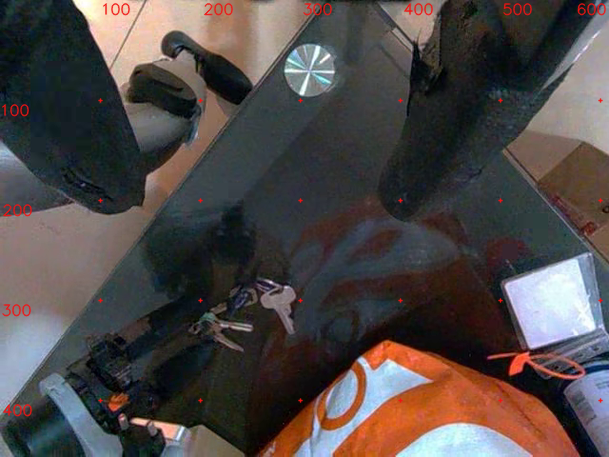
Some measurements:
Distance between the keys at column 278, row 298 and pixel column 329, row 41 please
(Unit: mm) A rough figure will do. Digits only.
192

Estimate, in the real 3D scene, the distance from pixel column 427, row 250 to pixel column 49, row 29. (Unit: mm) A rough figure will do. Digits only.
272

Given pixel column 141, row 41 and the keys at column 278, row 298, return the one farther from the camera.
pixel column 141, row 41

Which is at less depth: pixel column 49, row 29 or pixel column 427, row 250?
pixel column 49, row 29

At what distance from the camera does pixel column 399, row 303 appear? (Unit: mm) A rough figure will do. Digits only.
319

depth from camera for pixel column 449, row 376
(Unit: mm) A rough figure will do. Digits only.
288

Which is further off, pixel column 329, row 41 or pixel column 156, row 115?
pixel column 156, row 115

